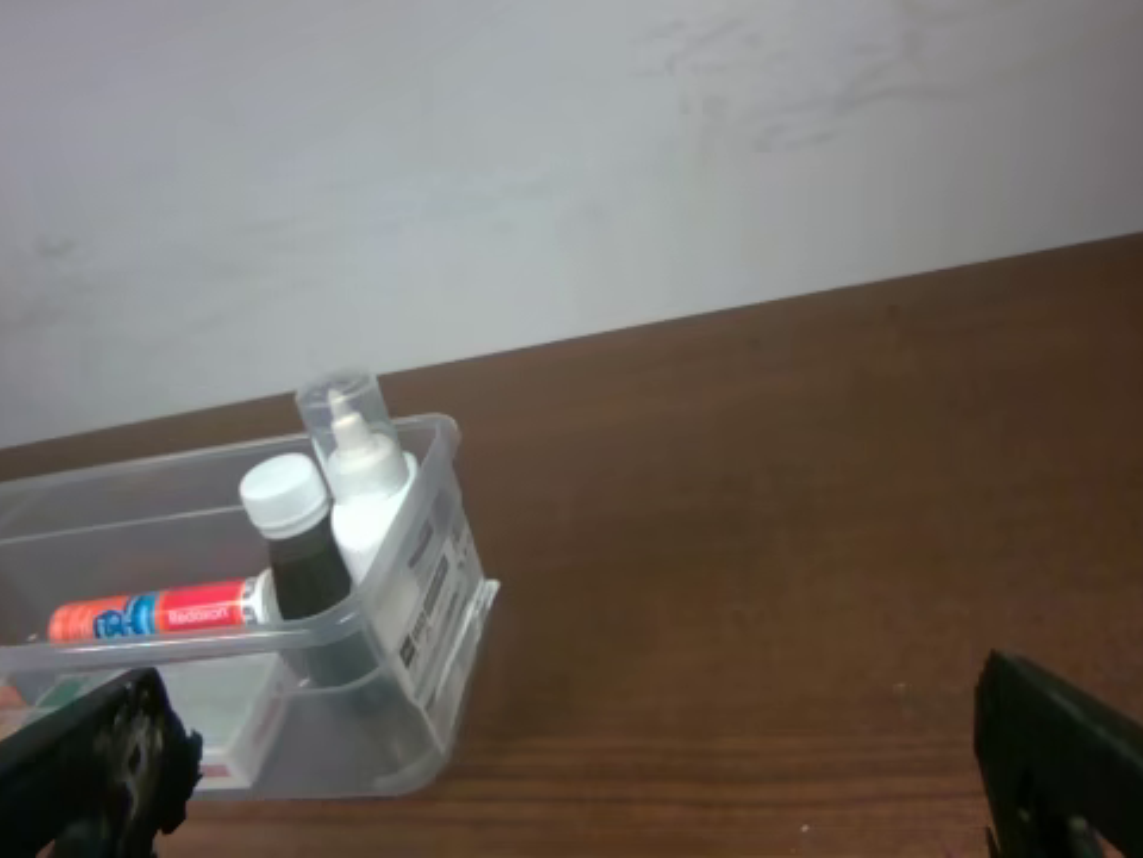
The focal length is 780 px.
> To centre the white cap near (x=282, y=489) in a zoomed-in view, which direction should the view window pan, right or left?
left
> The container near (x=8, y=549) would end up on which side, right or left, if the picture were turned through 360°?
left
